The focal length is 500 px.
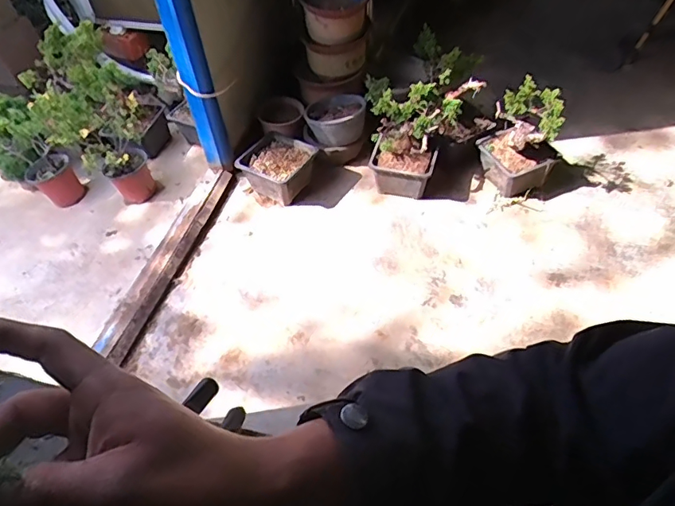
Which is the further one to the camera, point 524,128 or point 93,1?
point 93,1

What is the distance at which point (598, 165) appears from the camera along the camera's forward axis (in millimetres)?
1478

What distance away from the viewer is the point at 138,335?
1133 millimetres

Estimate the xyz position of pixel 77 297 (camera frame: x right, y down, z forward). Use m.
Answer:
(-0.646, 0.112, 1.255)

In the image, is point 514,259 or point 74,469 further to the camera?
point 514,259

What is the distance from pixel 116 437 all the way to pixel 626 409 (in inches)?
10.39

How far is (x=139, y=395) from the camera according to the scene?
0.754 ft

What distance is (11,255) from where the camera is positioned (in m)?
1.434

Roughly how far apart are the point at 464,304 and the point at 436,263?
11.9 centimetres

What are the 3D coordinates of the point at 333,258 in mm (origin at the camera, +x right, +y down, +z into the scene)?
(-11, 13, 1272)

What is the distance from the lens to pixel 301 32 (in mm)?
1469

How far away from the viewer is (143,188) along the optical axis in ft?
4.835

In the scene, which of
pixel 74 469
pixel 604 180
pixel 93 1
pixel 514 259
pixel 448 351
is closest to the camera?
pixel 74 469

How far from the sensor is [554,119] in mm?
1211

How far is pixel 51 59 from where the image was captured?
5.211ft

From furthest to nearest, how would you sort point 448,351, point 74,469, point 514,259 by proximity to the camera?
1. point 514,259
2. point 448,351
3. point 74,469

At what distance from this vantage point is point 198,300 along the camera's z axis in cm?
119.1

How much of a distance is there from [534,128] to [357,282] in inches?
22.69

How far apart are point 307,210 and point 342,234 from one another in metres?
0.121

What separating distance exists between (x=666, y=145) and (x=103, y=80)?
1.736m

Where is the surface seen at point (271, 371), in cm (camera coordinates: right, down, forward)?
(-13.6, 24.6, 104.9)

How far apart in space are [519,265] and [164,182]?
103.7 cm

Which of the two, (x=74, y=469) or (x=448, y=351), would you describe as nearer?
(x=74, y=469)
